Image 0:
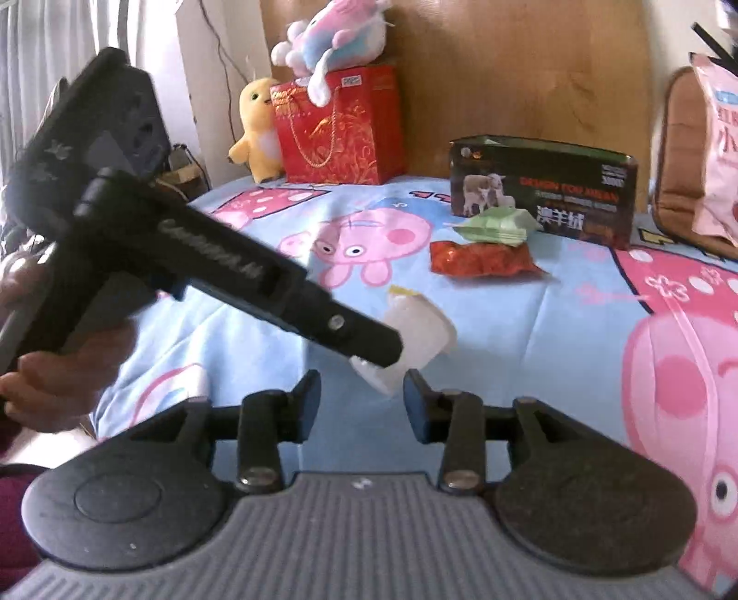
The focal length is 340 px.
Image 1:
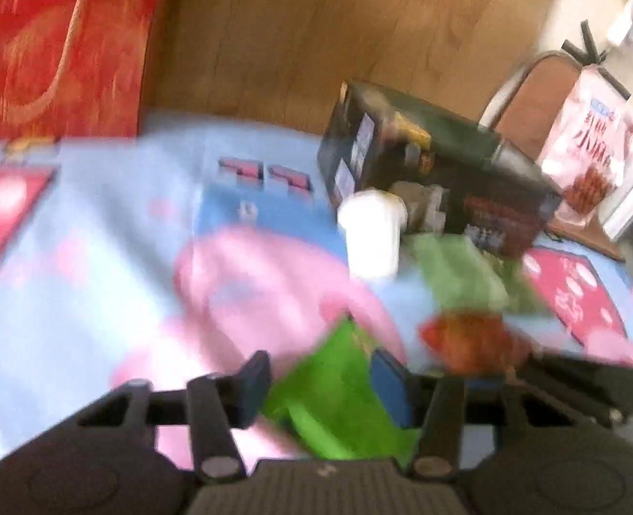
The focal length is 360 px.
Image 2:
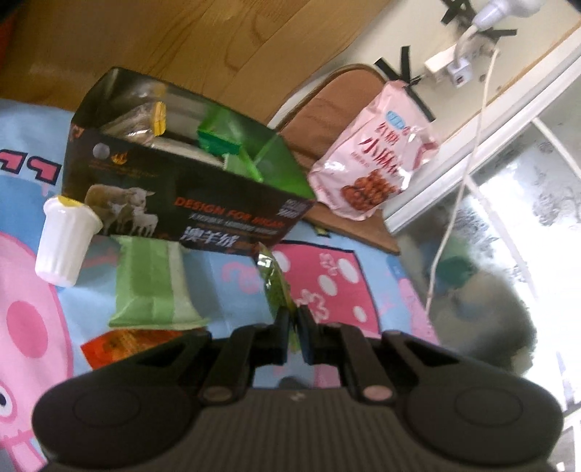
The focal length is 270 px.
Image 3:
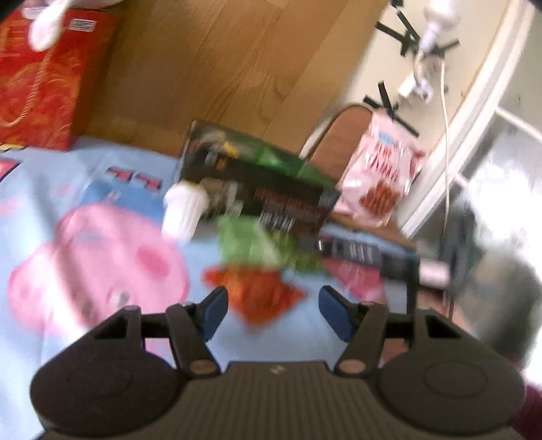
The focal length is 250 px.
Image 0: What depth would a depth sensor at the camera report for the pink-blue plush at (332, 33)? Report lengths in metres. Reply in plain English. Its depth is about 0.388 metres.
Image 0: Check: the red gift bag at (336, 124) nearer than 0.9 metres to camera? Yep.
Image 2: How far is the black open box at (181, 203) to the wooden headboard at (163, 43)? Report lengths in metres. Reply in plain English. 0.219 metres or so.
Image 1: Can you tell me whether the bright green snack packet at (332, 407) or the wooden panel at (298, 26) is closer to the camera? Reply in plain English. Pretty sure it's the bright green snack packet.
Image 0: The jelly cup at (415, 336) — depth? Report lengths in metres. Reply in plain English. The depth is 0.159 metres.
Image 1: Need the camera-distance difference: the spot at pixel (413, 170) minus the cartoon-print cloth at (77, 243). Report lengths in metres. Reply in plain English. 0.058 metres, approximately.
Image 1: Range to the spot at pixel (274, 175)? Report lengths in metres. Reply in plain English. That's 0.278 metres.
